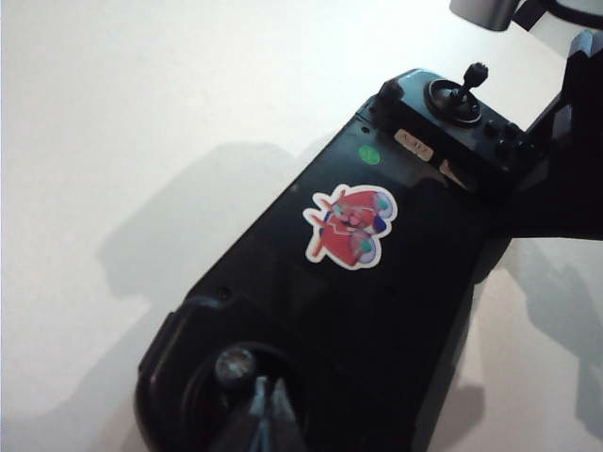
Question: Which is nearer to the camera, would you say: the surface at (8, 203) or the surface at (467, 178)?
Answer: the surface at (8, 203)

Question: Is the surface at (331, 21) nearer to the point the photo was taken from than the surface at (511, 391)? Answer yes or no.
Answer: no

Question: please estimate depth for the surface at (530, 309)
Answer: 0.216 m

